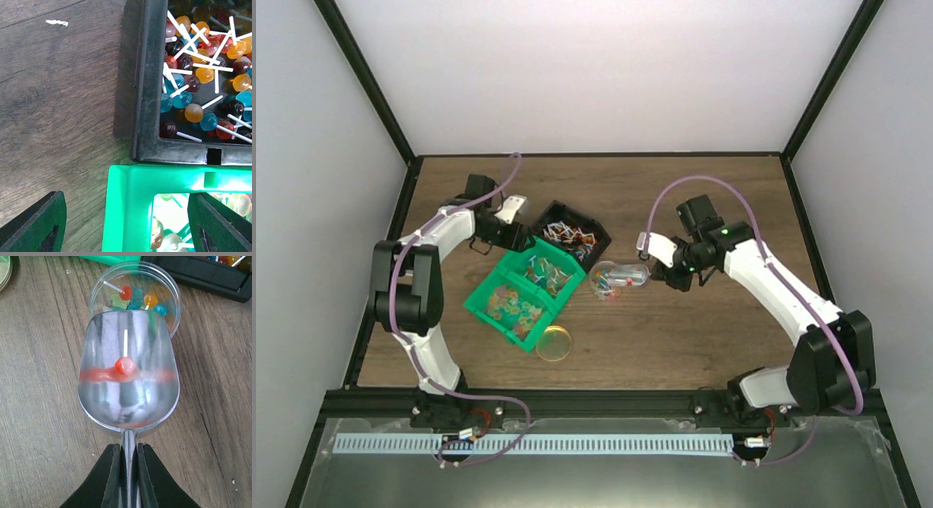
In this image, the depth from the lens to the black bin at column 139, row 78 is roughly 9.4cm.
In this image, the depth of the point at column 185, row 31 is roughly 15.4cm.
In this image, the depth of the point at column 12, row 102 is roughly 13.6cm.
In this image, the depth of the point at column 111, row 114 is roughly 15.5cm.
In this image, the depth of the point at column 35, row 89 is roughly 14.1cm.
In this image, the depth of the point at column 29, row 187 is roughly 13.7cm.
